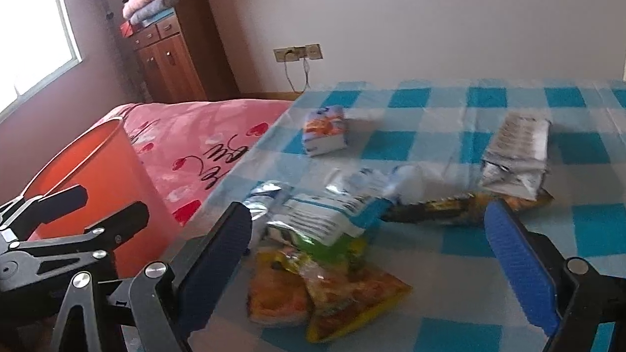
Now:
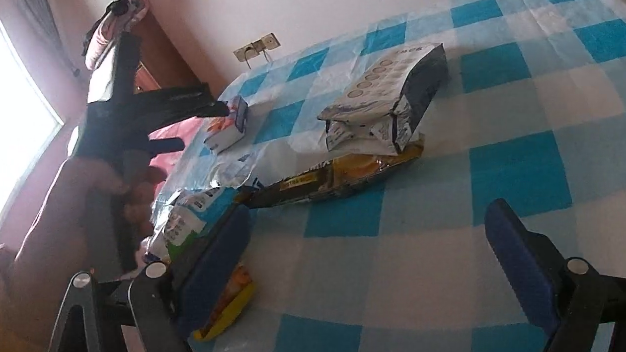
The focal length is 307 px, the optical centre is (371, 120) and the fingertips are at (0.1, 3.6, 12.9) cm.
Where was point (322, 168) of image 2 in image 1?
[465, 199]
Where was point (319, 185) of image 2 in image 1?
[461, 212]
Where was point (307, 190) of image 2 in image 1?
[451, 215]
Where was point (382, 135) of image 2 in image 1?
[530, 184]
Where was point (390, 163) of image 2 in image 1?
[524, 205]
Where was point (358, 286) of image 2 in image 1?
[497, 295]
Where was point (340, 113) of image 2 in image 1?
[500, 160]
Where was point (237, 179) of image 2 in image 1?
[369, 191]
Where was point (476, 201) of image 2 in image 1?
[578, 242]
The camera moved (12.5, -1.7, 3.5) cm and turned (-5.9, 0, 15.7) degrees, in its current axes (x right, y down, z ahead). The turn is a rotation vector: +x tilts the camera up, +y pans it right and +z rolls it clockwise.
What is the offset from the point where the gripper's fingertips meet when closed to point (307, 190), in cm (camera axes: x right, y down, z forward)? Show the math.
Same point in image 1: (451, 215)
Lens distortion: small
Corrected for the turn = (451, 215) rotated by (5.9, 0, -15.7) degrees = (467, 157)
Disparity in x = 467 - 307 = 160 px
Pixels from centre = 467 - 371 = 96 px
Depth = (focal length * move right - pixels from centre * move ahead) / disparity = (307 * 12.5 - 96 * 3.5) / 160 = (3837.5 - 336) / 160 = 3501.5 / 160 = 21.9 cm
Right of the camera ≈ -4.7 cm
Down from the camera ≈ 5.1 cm
Offset = (right, down, depth) - fingertips = (-4.7, 5.1, 21.9) - (0.1, 3.6, 12.9) = (-4.8, 1.5, 9.0) cm
Would the fingertips close on that exact spot? no
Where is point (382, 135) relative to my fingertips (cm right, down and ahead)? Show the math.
Same point in image 1: (530, 184)
Lens distortion: too large to triangulate
Depth ≈ 18.5 cm
Right of the camera = (x - centre x) * depth / focal length = (382 - 371) * 18.5 / 307 = 0.7 cm
Down from the camera = (y - centre y) * depth / focal length = (135 - 120) * 18.5 / 307 = 0.9 cm
Offset = (right, down, depth) - fingertips = (0.7, 0.9, 18.5) - (0.1, 3.6, 12.9) = (0.6, -2.7, 5.6) cm
Would the fingertips close on that exact spot? no
